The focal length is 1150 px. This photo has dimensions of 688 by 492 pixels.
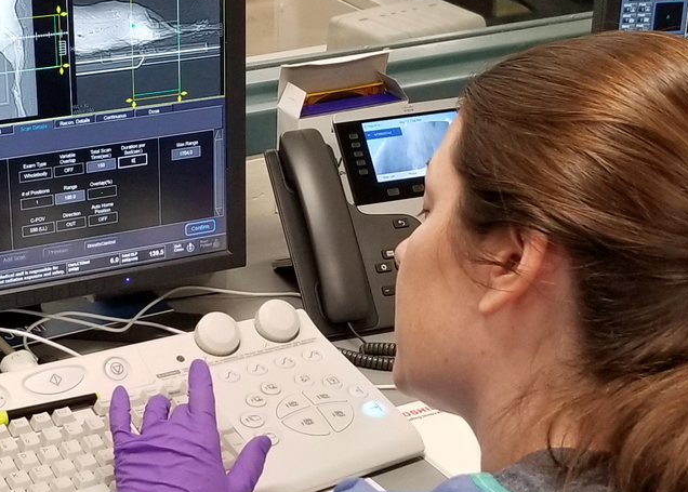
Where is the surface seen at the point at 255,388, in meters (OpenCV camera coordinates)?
(-0.09, 0.14, 1.14)

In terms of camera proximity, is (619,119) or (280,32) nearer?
(619,119)

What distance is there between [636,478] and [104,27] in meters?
0.73

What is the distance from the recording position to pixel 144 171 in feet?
4.08

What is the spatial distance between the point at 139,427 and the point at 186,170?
0.34 m

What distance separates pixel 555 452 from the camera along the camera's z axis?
2.45 feet

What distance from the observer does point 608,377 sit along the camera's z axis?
0.76 metres

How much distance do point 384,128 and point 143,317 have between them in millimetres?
378

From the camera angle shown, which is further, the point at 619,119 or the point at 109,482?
the point at 109,482

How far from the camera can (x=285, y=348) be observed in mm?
1198

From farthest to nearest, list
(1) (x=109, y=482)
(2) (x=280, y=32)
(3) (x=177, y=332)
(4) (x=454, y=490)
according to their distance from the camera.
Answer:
(2) (x=280, y=32)
(3) (x=177, y=332)
(1) (x=109, y=482)
(4) (x=454, y=490)

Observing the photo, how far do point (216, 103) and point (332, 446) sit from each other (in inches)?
16.2

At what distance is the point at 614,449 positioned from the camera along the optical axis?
73cm

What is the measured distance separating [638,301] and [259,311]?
1.86ft

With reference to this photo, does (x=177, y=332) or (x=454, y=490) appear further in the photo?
(x=177, y=332)

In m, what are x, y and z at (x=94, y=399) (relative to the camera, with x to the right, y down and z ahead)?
(-0.24, 0.15, 1.08)

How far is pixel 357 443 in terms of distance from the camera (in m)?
1.09

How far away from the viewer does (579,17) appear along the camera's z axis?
2005mm

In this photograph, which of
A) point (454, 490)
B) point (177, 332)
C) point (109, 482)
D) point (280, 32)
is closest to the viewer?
point (454, 490)

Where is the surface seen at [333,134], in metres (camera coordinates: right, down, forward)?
(-0.01, -0.14, 1.42)

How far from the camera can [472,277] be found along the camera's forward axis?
2.70 ft

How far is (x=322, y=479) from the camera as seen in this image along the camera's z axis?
1052mm

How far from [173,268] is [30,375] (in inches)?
9.6
